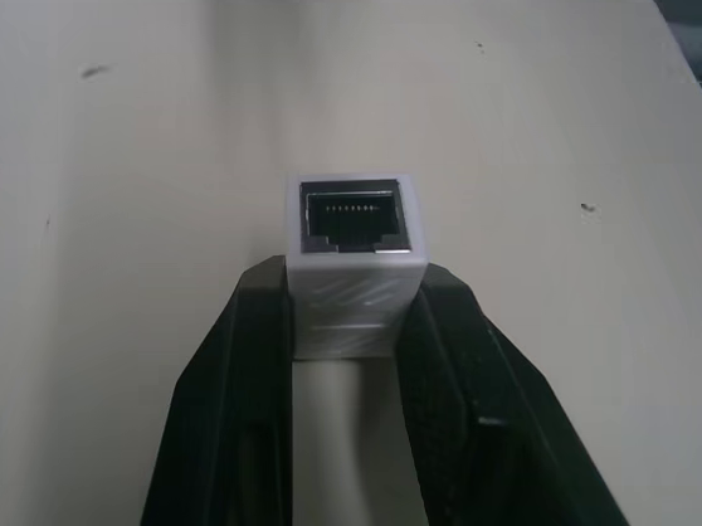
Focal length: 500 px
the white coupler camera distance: 7.5 centimetres
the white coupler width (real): 2.1 centimetres
